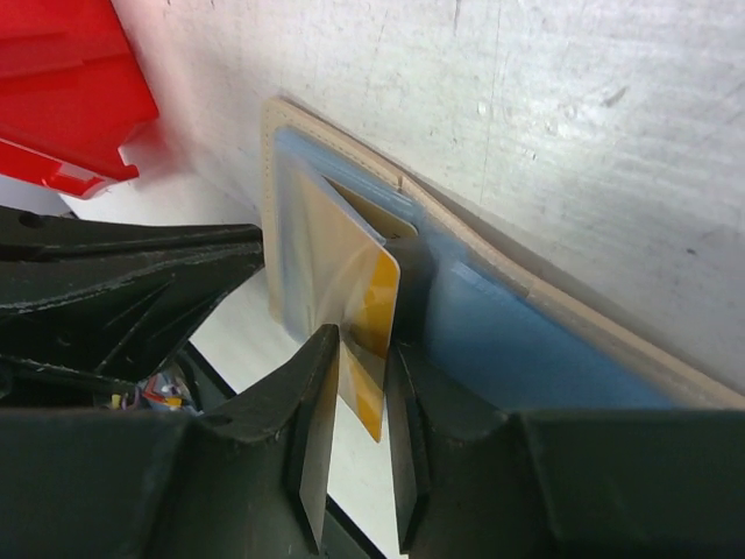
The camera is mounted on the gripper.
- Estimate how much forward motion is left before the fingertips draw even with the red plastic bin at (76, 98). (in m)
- 0.105 m
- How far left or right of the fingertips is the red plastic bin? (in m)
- 0.125 m left
